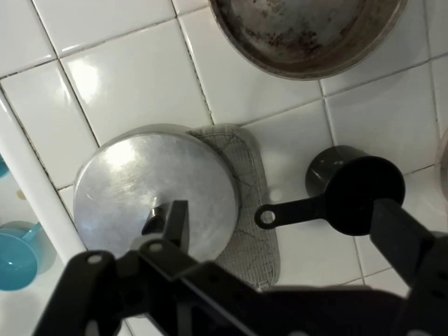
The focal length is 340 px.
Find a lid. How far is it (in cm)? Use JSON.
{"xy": [152, 168], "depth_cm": 29.9}
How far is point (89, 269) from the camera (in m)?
0.103
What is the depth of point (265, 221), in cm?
30.9
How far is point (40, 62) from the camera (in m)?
0.300
